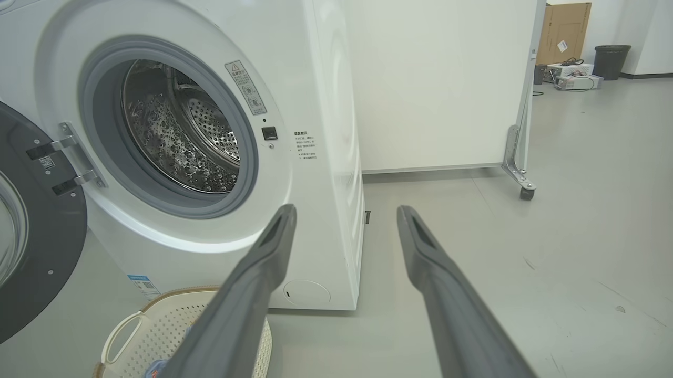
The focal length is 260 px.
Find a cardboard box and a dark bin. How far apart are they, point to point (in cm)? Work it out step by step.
Cardboard box: pixel (567, 24), depth ≈ 213.3 cm
Dark bin: pixel (610, 60), depth ≈ 199.6 cm
Offset across the image ≈ 44.3 cm
Depth offset = 213.3 - 199.6 = 13.7 cm
Total distance = √(offset across the image² + depth offset²) = √(44.3² + 13.7²) = 46.4 cm
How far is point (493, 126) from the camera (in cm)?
94.1
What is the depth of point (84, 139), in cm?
45.4
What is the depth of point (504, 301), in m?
0.59
